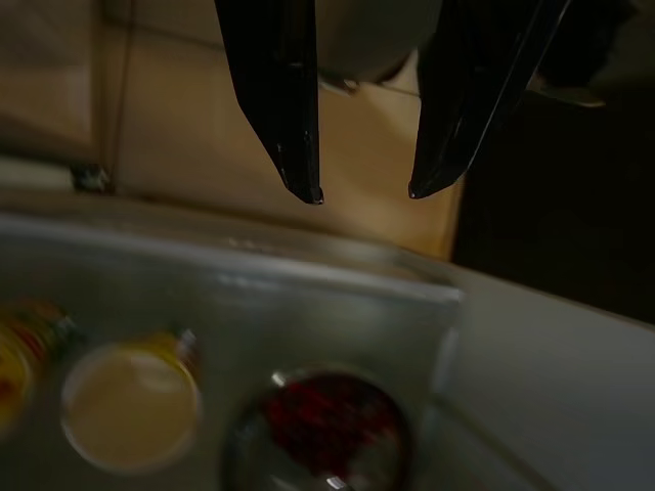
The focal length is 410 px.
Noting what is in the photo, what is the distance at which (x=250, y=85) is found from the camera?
0.231 feet

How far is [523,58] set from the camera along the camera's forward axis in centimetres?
6.6

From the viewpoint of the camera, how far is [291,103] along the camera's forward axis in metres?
0.07

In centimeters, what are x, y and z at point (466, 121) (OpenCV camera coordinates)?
(2.6, -2.5, 7.7)

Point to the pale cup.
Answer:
(129, 404)

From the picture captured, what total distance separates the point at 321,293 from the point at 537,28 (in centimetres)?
31.6

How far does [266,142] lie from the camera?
0.269ft

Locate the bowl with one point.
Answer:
(328,431)

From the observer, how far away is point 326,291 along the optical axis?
36.8 centimetres

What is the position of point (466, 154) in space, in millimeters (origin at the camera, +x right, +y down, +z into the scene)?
(29, -21, 85)

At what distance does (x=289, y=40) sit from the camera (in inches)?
2.51

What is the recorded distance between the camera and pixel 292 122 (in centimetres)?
7.7

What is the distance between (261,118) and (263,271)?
275 mm

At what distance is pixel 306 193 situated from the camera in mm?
98

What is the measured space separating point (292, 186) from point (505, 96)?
0.05m
